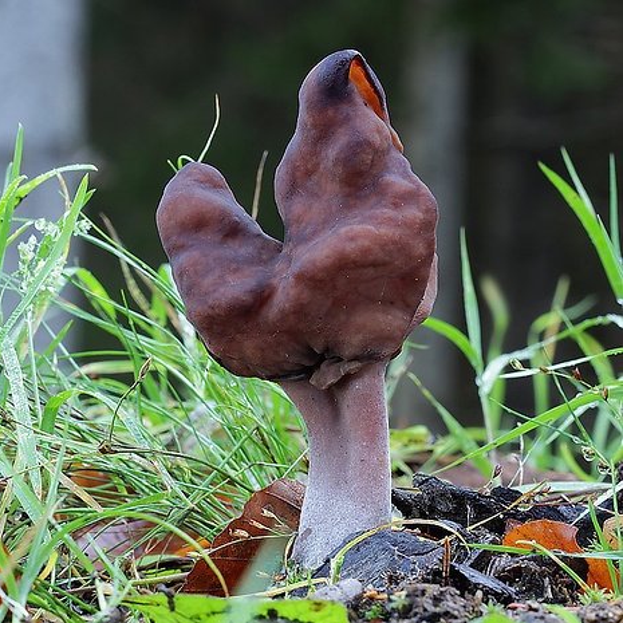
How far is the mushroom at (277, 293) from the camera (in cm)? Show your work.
Opposite edges: (189, 162), (356, 534)
True span: about 8.8 cm
Span in pixels = sqrt((356 - 189)^2 + (534 - 162)^2) = 408 px
Focal length: about 3150 px
Depth = focal length * true span / span in pixels = 3150 * 8.8 / 408 = 67.9 cm
